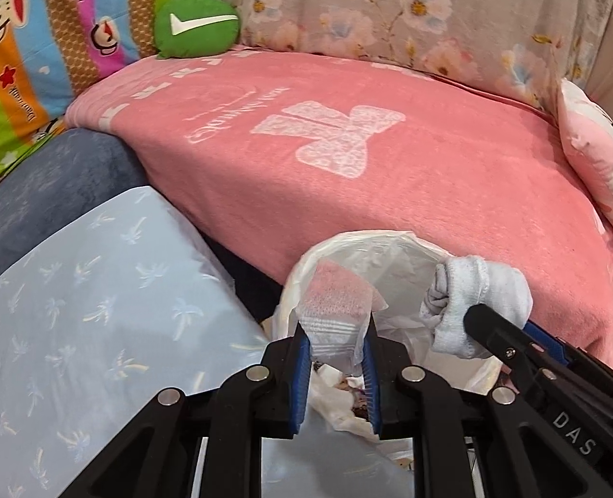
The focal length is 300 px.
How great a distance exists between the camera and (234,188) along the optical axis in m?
0.46

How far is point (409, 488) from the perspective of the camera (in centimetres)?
18.3

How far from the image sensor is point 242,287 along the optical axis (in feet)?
1.98

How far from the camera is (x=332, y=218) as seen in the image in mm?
392

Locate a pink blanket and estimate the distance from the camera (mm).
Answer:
(379,158), 427 mm

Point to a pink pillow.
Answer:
[606, 167]

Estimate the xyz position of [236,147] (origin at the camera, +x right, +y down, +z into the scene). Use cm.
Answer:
(-11.1, -15.6, 43.6)

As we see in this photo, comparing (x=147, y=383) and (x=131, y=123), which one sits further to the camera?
(x=131, y=123)

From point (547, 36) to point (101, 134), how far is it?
122.9cm

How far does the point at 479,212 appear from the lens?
0.35 meters

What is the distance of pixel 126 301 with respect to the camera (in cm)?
30.4

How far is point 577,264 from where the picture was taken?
0.962 ft

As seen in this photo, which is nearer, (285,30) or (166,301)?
(166,301)

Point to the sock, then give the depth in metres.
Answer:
[473,298], 0.143 metres

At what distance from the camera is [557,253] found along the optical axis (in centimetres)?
30.7

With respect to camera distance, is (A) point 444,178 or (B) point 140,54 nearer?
(A) point 444,178

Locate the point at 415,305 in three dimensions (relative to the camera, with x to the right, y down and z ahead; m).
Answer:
(0.160, 0.085, 0.414)

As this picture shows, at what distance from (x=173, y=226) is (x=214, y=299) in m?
0.14

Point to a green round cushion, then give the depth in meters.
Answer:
[197, 25], 0.814 meters

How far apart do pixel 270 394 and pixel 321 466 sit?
7.67 inches

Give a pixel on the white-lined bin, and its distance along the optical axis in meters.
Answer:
(399, 244), 0.358 meters

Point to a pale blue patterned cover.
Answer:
[67,336]

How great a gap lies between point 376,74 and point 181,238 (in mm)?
673
